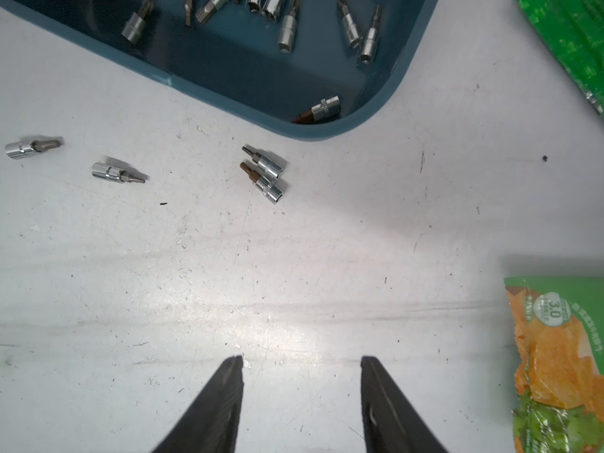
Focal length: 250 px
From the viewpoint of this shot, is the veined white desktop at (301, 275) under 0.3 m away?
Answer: yes
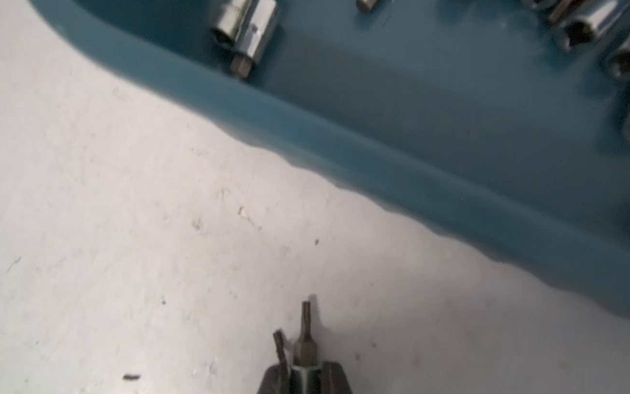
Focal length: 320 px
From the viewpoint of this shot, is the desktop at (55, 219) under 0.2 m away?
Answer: yes
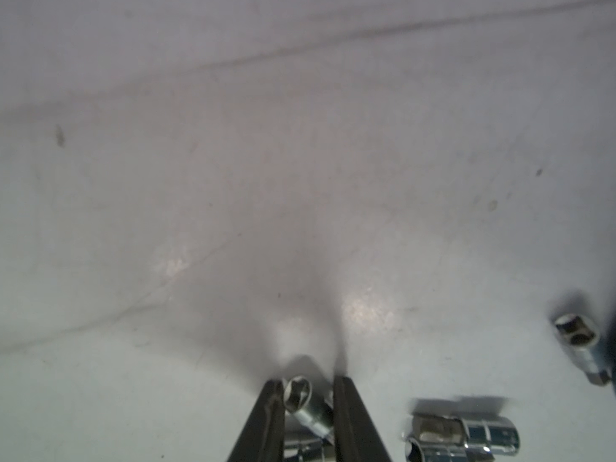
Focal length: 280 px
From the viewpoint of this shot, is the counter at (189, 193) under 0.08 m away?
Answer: yes
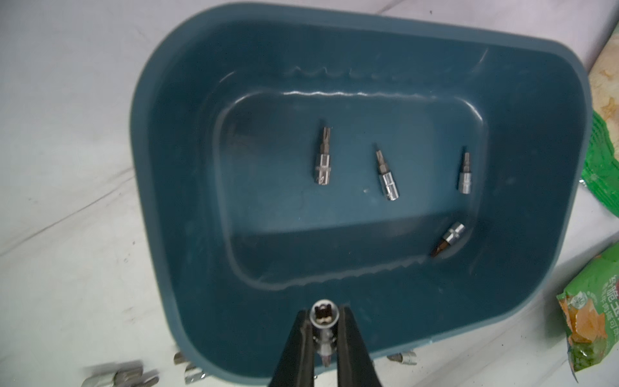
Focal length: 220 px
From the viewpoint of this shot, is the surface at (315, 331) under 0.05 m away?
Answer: no
